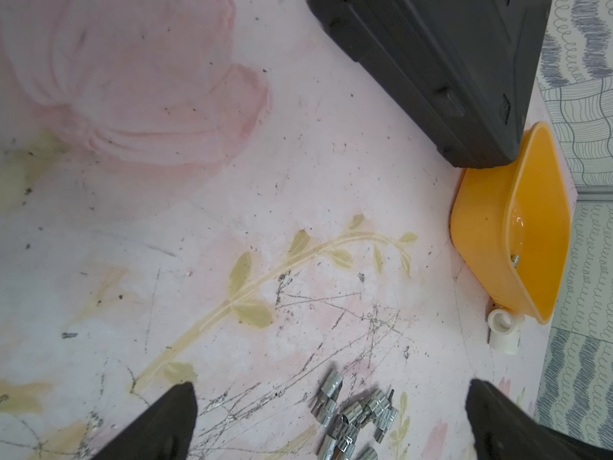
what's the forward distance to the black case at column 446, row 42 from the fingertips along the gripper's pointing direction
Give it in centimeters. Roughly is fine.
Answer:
Around 15 centimeters
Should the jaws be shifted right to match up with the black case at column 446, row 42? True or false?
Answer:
True
